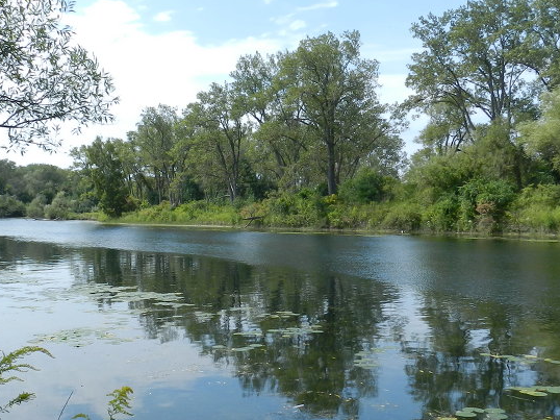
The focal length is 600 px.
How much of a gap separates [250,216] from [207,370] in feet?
153

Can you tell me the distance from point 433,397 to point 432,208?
120 feet

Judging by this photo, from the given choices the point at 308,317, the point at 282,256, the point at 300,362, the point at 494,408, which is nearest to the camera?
the point at 494,408

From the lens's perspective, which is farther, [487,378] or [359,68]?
[359,68]

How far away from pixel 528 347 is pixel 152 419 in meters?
6.21

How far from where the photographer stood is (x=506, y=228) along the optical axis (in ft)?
126

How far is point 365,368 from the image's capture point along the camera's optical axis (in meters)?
8.36

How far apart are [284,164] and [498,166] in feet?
83.5

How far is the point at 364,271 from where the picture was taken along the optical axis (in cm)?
2032

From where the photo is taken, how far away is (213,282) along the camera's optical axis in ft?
57.3

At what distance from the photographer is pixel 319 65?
160 feet

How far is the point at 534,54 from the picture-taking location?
4519 cm

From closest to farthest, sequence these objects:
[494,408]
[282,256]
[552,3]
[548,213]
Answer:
[494,408], [282,256], [548,213], [552,3]

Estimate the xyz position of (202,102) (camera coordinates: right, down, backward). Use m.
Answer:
(-7.92, -10.80, -60.67)

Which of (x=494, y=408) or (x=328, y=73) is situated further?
(x=328, y=73)

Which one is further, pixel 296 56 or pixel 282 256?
pixel 296 56

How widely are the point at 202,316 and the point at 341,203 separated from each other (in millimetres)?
37890

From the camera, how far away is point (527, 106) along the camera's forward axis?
46.8 meters

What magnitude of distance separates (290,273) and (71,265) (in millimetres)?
8744

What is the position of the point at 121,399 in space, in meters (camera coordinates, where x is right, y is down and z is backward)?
(-1.08, 1.29, -3.98)

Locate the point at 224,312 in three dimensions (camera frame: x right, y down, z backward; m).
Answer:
(-1.20, 2.18, -12.67)

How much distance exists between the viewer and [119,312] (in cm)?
1240

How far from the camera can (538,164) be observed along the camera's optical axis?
41.0 metres
